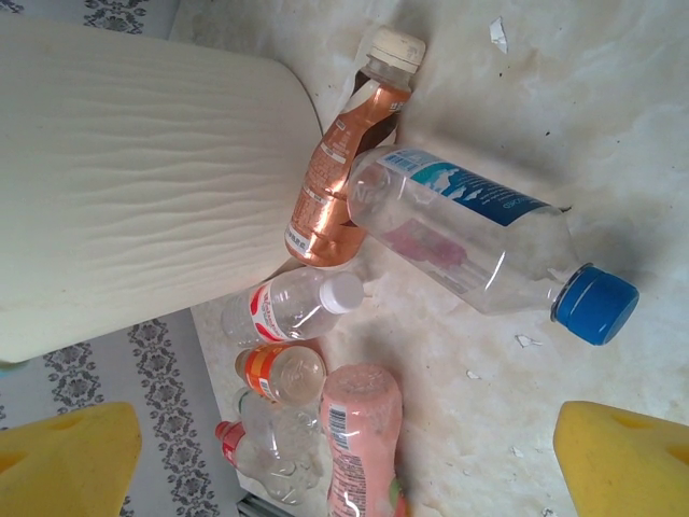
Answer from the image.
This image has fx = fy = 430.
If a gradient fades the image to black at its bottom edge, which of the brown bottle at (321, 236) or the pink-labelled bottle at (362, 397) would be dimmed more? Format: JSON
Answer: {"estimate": "the pink-labelled bottle"}
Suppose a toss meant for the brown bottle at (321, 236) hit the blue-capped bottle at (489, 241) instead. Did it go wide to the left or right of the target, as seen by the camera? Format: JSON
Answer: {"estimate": "right"}
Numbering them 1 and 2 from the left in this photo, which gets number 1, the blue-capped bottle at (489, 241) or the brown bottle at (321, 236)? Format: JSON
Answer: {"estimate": "the brown bottle"}
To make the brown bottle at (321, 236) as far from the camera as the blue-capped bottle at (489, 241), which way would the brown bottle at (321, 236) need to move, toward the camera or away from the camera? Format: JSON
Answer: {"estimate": "toward the camera"}
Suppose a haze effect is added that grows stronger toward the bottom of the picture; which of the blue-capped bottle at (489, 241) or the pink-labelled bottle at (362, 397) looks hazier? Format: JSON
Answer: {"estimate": "the pink-labelled bottle"}
